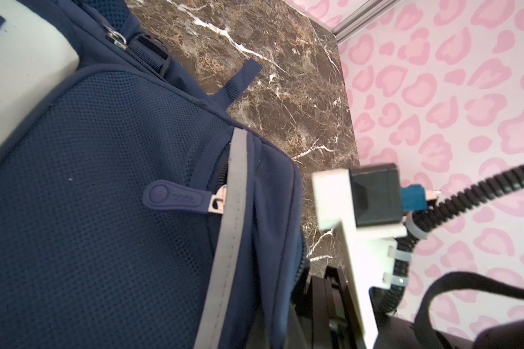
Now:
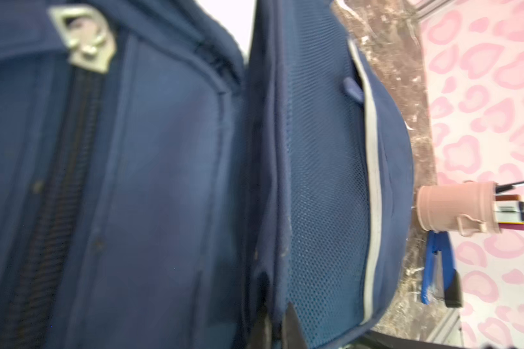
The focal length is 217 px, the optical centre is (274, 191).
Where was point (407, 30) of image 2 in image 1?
[324, 56]
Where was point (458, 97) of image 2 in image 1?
[377, 113]
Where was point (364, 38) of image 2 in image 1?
[272, 76]
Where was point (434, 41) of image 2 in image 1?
[354, 61]
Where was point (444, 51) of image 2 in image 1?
[363, 71]
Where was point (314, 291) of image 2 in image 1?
out of view
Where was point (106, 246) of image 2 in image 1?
out of view
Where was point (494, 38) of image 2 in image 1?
[399, 61]
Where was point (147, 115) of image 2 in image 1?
out of view
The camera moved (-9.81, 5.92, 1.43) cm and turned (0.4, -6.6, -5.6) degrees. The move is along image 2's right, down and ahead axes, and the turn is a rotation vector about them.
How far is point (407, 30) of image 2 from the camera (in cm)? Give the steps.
Match in image 1: (324, 56)
Lens distortion: small, but non-square pixels can throw off triangulation
Estimated depth ≈ 50.6 cm
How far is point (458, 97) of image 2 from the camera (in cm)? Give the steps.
Match in image 1: (377, 113)
Lens distortion: small, but non-square pixels can throw off triangulation
Estimated depth ≈ 55.8 cm
